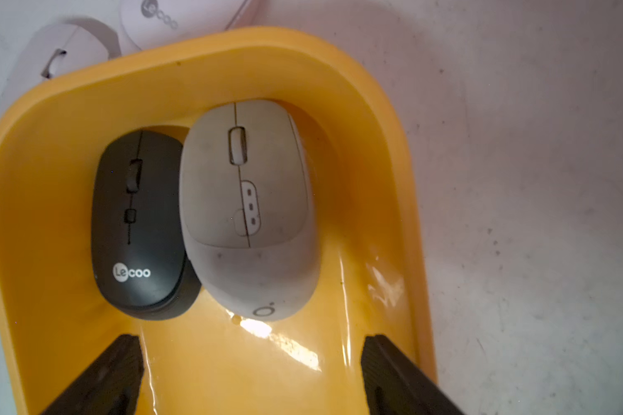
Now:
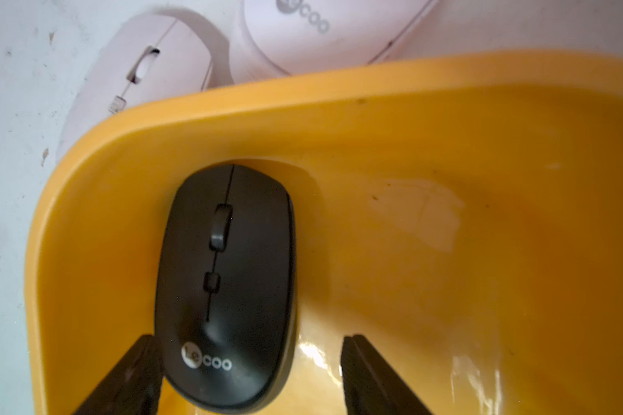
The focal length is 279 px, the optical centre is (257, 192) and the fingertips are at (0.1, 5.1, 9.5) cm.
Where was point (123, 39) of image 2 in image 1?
[36, 45]
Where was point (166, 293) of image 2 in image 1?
[98, 236]
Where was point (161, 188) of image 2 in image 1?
[86, 156]
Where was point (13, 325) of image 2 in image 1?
out of view
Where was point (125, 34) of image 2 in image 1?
[37, 41]
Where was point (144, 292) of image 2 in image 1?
[82, 241]
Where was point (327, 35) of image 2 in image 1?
[178, 30]
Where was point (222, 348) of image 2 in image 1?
[141, 262]
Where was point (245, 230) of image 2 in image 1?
[150, 172]
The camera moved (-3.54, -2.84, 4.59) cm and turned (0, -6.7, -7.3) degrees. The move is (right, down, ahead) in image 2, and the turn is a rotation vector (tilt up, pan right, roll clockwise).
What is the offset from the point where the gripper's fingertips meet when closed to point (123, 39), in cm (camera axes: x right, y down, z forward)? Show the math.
Same point in image 1: (36, 45)
Lens distortion: small, but non-square pixels can throw off triangulation
Estimated depth ≈ 12.8 cm
Right of the camera ≈ -6.1 cm
Down from the camera ≈ -6.6 cm
From the fingertips = (right, down, depth) - fingertips = (-6.1, -6.6, 12.8) - (0.1, 5.1, 9.5) = (-6.2, -11.7, 3.3) cm
Between the fingers? no
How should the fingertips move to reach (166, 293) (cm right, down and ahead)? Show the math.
Same point in image 1: (98, 236)
Lens distortion: small
Without the rotation = (98, 236) rotated by (0, 6.7, 7.3) degrees = (135, 216)
Disparity in y = 216 - 293 = -77 px
Pixels from centre = 216 - 192 = 24 px
Depth = (focal length · move down - pixels from centre · move ahead) / disparity = (279 · (-2.84) - 24 · 4.59) / (-77) = (-792.36 - 110.16) / (-77) = -902.52 / (-77) = 11.7 cm
Right of the camera ≈ -3.8 cm
Down from the camera ≈ 3.9 cm
From the fingertips = (right, down, depth) - fingertips = (-3.8, 3.9, 11.7) - (0.1, 5.1, 9.5) = (-3.9, -1.2, 2.2) cm
Between the fingers? no
